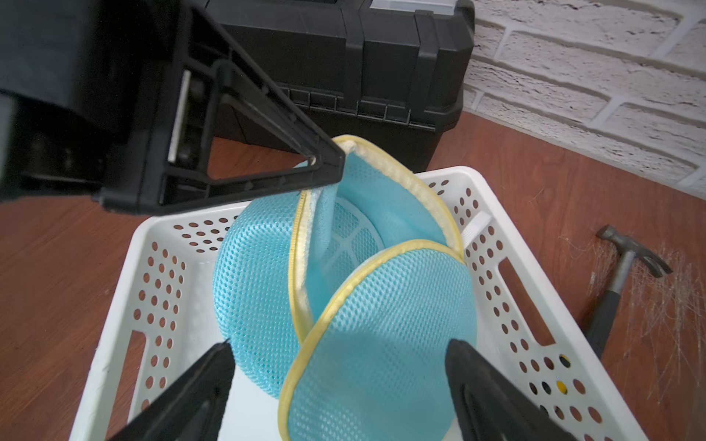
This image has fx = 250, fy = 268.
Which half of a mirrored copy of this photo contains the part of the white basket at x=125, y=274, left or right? Right.
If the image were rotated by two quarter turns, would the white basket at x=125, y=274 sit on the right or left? Right.
